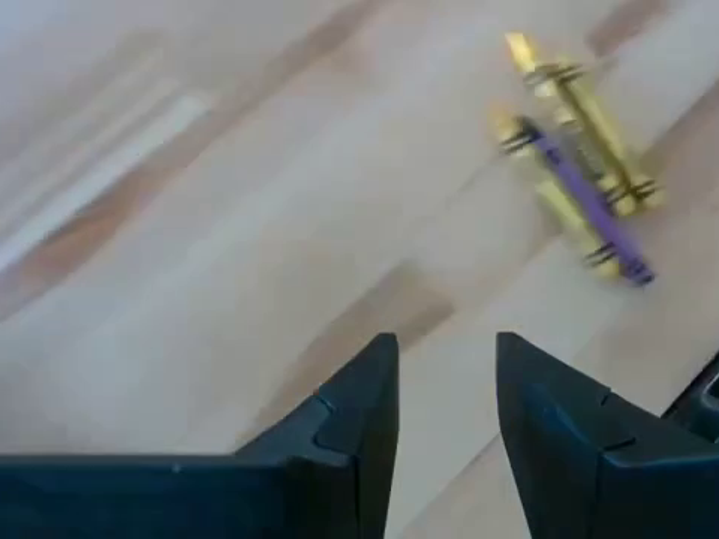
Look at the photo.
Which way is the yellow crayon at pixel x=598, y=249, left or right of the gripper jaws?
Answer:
right
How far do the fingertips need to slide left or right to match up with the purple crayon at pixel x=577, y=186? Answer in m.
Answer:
right by 0.066 m
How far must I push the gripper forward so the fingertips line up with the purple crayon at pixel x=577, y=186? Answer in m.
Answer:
around 0.121 m
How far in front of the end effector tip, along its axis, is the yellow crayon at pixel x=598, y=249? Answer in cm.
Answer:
around 11.3 cm
